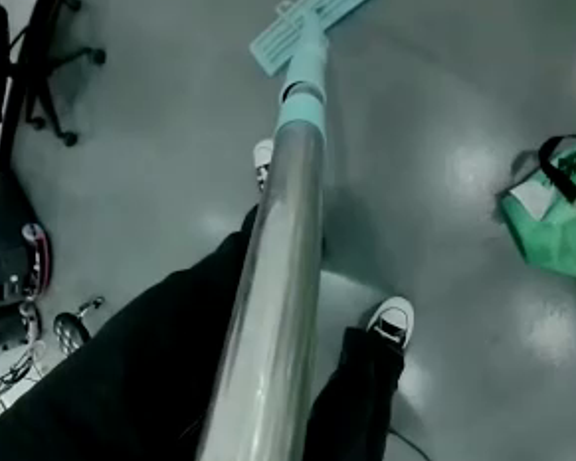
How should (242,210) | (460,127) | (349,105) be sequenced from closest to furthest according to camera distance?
(460,127) → (349,105) → (242,210)

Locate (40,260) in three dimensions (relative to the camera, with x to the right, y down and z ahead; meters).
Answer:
(-1.505, 0.099, 1.467)

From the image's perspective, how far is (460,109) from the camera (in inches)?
26.05

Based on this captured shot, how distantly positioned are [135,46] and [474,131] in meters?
1.111

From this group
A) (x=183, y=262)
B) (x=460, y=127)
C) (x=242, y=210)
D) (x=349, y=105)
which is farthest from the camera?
(x=183, y=262)

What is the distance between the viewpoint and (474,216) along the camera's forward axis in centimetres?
67.1

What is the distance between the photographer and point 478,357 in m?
0.676

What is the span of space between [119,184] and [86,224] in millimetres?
367

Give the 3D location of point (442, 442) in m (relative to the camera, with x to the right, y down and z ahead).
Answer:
(0.489, 0.579, 0.713)

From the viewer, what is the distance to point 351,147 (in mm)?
774

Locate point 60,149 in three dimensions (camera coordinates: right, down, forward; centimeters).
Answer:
(-112.4, -48.8, 130.1)

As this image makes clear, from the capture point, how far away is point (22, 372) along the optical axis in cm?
177.6

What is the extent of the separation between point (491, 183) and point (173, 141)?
92.1 centimetres

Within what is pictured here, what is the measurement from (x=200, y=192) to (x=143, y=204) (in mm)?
294

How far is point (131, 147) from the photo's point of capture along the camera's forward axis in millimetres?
1081

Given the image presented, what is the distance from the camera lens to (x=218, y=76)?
35.26 inches

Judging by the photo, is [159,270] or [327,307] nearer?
[327,307]

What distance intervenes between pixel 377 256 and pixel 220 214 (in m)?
0.489

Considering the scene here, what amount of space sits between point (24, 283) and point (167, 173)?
1.417m

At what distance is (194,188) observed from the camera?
3.236ft

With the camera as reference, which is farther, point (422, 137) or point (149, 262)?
point (149, 262)

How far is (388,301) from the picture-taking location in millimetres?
737

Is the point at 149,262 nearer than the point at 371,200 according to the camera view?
No
